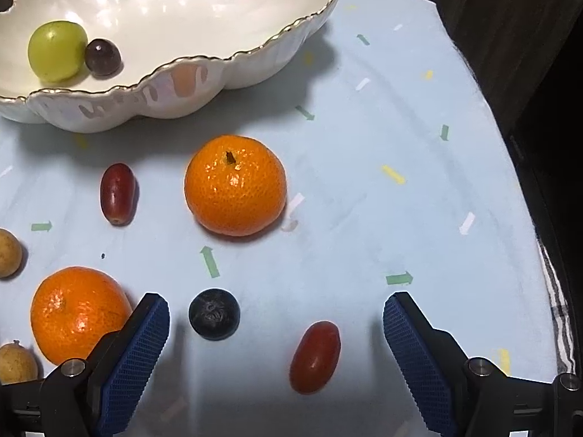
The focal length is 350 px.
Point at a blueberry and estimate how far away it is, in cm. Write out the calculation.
Position in the image: (215, 314)
Opposite edges: (188, 314), (240, 314)
Span in the image = 240 - 188 = 52 px
Actual span: about 2.1 cm
Distance = focal length * actual span / span in the image = 350 * 2.1 / 52 = 14.1 cm
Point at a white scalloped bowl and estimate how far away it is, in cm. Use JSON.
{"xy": [137, 108], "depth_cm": 15.2}
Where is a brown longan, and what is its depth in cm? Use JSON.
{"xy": [0, 253], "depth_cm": 13.2}
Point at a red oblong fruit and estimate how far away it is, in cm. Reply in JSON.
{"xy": [316, 356], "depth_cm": 12.2}
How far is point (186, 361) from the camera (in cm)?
13.0
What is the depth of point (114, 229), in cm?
16.2
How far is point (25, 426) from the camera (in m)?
0.05
